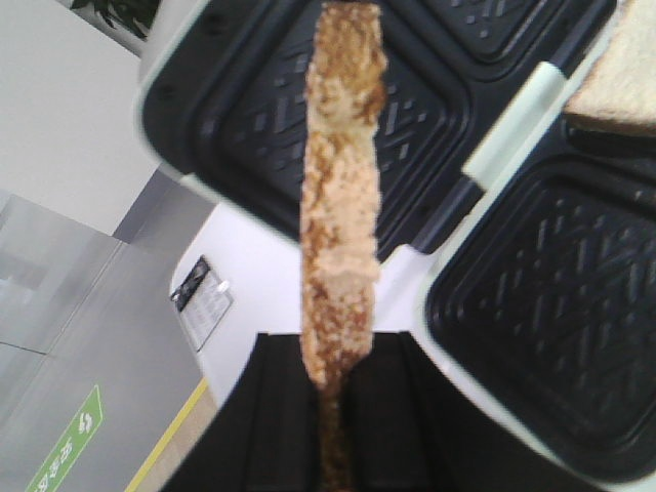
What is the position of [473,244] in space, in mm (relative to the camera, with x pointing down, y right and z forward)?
(5, 78, 277)

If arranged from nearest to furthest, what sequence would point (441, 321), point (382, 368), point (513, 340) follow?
point (382, 368)
point (513, 340)
point (441, 321)

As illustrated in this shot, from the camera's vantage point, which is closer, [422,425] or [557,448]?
[422,425]

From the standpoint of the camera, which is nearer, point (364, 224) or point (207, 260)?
point (364, 224)

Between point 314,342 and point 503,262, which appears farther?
point 503,262

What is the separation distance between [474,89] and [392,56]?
0.171ft

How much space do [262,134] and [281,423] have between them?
19.2cm

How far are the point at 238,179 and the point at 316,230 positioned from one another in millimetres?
171

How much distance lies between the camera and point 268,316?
532 millimetres

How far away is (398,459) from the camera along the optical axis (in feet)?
0.25

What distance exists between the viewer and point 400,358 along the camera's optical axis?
99 millimetres

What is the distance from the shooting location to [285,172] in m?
0.26

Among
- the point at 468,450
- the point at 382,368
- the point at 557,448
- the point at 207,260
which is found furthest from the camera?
the point at 207,260

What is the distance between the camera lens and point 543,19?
284 mm

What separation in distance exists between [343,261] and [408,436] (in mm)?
30

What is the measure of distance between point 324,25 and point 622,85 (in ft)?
0.70

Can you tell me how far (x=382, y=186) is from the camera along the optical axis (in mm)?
288

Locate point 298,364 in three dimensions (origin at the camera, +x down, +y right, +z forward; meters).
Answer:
(0.025, -0.006, 0.096)

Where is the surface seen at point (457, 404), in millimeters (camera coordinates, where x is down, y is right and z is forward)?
(28, 21, 84)

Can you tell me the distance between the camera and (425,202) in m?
0.29

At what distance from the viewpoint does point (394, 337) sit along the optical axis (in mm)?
105

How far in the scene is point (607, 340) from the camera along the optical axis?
0.22 m
